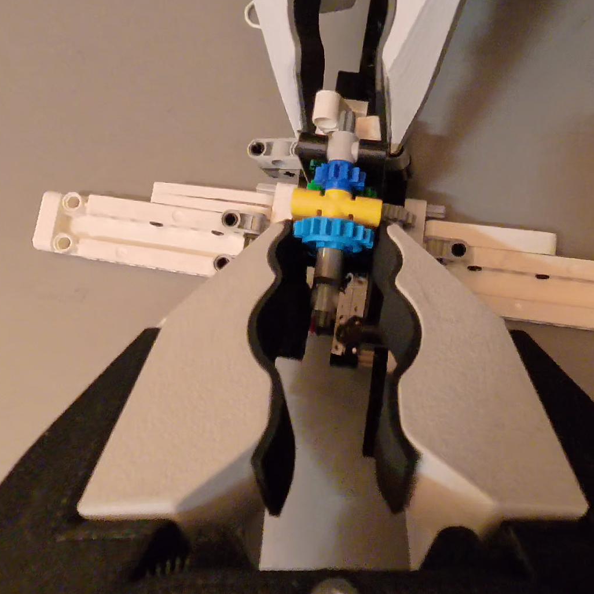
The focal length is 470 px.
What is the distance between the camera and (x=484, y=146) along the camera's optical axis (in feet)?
0.61

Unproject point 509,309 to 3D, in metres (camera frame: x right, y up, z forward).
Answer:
(0.078, -0.004, 0.162)

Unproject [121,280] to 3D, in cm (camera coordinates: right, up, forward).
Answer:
(-6.6, 0.7, 18.9)

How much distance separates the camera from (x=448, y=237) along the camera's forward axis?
0.17 metres

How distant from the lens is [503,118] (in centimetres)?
18.8

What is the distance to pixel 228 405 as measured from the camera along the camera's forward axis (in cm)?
8.1

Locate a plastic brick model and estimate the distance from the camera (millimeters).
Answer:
[335, 211], 123 millimeters

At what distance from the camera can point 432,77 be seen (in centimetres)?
12.6

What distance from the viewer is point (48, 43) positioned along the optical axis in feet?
0.75

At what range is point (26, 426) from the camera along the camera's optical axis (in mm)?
176

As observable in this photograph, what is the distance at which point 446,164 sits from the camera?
185mm
